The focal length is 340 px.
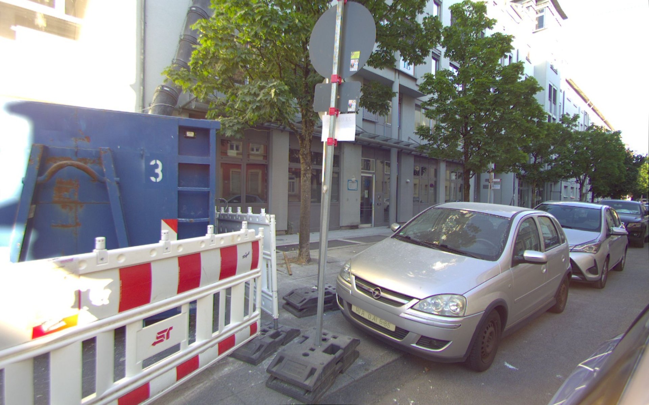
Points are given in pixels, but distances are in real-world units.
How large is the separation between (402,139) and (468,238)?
10.7 meters

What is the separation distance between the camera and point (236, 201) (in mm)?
10357

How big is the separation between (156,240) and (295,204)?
8666 mm

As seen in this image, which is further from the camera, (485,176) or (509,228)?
(485,176)

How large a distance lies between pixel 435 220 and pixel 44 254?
4.01 metres

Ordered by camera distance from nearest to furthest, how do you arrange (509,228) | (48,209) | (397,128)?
1. (48,209)
2. (509,228)
3. (397,128)

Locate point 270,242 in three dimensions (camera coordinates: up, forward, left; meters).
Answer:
(-1.19, 9.53, 1.40)

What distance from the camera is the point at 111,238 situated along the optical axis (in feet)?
9.93

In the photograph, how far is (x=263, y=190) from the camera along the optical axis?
10978 millimetres

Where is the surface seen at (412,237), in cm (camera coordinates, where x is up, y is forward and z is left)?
(-46, 409, -113)

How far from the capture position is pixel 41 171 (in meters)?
2.70

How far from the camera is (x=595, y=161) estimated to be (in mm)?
25612

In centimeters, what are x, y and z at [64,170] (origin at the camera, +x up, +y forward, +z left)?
(23, 286, 218)

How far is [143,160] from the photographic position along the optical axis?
3.16 meters

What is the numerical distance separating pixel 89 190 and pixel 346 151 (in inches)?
434

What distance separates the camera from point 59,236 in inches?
113

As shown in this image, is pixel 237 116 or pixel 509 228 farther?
pixel 237 116

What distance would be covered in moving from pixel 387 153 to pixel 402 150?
1.00 m

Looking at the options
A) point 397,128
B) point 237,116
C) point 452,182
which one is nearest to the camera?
point 237,116

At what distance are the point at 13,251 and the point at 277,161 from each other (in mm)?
8761

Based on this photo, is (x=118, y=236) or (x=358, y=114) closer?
(x=358, y=114)

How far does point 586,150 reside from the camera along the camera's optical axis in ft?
78.8

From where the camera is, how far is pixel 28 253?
108 inches
